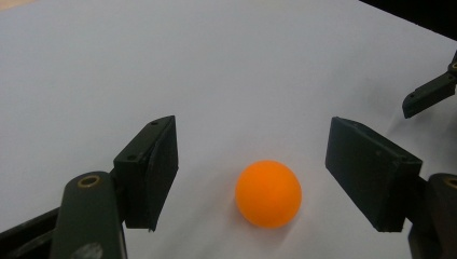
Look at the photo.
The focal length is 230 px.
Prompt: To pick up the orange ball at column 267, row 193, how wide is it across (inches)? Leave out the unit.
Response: 1.5

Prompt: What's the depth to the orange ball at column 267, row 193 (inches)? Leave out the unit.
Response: 5.1

